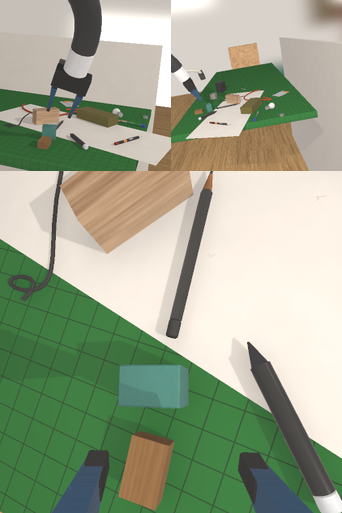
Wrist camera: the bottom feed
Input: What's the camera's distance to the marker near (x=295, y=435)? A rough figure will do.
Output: 15 cm
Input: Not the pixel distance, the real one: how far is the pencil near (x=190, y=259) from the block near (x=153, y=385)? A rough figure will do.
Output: 9 cm
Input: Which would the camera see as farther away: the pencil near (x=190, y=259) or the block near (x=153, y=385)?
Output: the pencil
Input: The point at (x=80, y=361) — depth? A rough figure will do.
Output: 20 cm
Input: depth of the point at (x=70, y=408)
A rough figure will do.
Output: 20 cm
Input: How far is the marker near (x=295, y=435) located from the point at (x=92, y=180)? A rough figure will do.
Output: 20 cm
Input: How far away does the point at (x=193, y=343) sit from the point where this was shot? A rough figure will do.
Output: 19 cm
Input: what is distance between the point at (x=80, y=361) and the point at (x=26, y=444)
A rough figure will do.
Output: 8 cm
